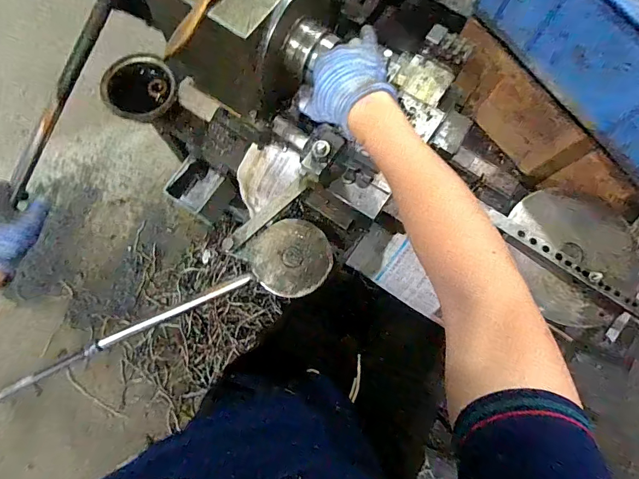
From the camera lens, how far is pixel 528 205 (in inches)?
20.85

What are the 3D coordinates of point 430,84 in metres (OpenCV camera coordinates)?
(0.162, -0.229, 0.550)

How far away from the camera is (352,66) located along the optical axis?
0.396 m

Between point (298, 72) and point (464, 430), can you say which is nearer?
point (464, 430)

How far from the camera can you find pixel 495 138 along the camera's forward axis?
683 millimetres

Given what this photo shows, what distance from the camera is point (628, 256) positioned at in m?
0.508

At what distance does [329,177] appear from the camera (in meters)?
0.471

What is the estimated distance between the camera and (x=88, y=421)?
122.7 centimetres

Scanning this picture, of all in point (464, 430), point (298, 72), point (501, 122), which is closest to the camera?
point (464, 430)

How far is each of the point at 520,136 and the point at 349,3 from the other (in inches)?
15.13

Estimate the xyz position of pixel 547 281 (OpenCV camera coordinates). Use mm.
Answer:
(299, 55, 501)

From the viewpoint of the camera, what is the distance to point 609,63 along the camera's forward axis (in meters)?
0.451

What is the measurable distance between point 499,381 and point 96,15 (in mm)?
630

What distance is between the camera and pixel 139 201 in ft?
4.704

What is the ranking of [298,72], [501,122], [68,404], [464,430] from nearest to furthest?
[464,430]
[298,72]
[501,122]
[68,404]

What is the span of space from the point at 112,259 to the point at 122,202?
0.223 m

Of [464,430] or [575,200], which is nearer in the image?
[464,430]

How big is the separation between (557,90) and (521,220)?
19.3 centimetres

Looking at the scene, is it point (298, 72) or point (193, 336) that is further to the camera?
point (193, 336)

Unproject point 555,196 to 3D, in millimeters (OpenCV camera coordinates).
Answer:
(322, -59, 519)

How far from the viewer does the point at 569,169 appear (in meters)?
0.596

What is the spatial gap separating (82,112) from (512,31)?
4.861 feet

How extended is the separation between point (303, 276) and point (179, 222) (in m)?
1.033
